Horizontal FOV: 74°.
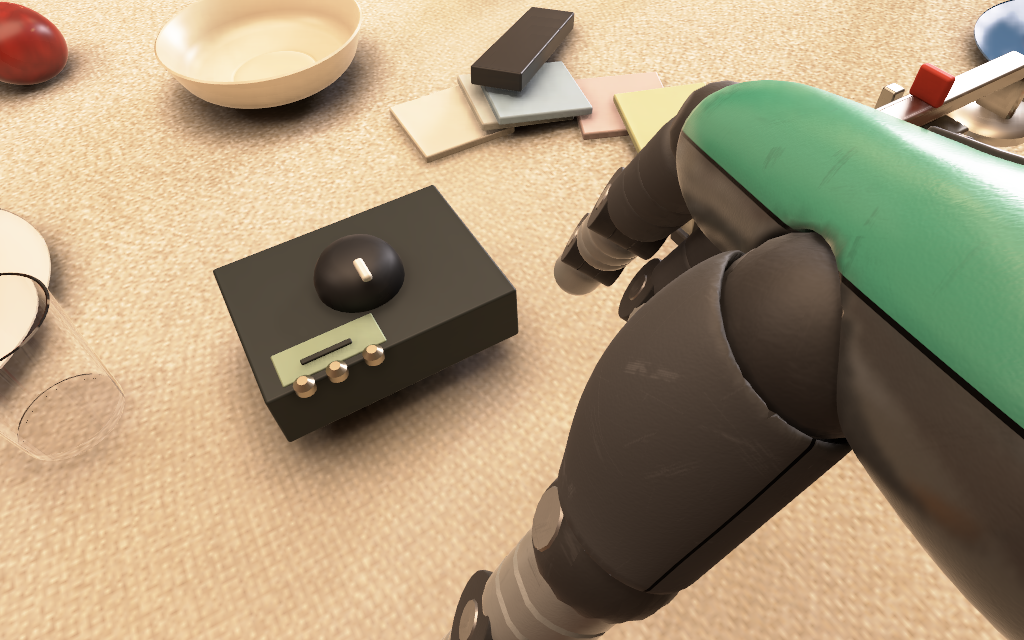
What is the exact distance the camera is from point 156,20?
2.615ft

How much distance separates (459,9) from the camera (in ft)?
2.573

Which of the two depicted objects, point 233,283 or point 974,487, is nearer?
point 974,487

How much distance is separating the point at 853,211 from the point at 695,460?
0.040 m

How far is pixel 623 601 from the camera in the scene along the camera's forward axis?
12.0 cm

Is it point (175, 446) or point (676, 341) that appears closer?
point (676, 341)

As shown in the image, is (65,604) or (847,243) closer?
(847,243)

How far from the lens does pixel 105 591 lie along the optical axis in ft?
1.236

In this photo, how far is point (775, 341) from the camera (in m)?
0.090

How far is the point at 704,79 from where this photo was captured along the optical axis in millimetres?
673

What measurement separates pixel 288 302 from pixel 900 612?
38.3 cm

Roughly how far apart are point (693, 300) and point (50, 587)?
42.8 centimetres

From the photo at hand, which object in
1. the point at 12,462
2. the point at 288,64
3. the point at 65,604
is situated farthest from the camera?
the point at 288,64

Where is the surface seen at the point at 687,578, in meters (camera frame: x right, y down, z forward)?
(0.030, 0.044, 0.115)

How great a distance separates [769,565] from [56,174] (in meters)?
0.665

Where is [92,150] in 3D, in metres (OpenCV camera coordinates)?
(-0.396, -0.160, 0.639)

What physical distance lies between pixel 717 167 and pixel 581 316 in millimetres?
365

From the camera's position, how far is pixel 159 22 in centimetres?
79.4

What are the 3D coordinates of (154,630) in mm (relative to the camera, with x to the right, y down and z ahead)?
(-192, 166, 362)

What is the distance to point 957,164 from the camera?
3.37 inches

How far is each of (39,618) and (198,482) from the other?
0.334 ft

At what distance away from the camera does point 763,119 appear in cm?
11.9

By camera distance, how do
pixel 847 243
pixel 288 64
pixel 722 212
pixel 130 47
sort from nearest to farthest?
pixel 847 243 < pixel 722 212 < pixel 288 64 < pixel 130 47
